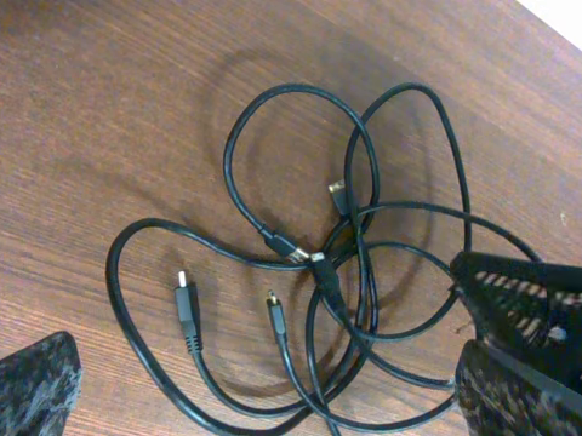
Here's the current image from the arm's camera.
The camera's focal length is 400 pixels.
[INFO] point x=192, y=248 depth from viewpoint: 26.1 centimetres.
[INFO] point x=397, y=55 depth from viewpoint: 34.8 centimetres.
[INFO] point x=525, y=18 depth from viewpoint: 41.9 centimetres.
[INFO] point x=56, y=286 depth from viewpoint: 22.8 centimetres.
[INFO] point x=509, y=344 depth from viewpoint: 19.5 centimetres.
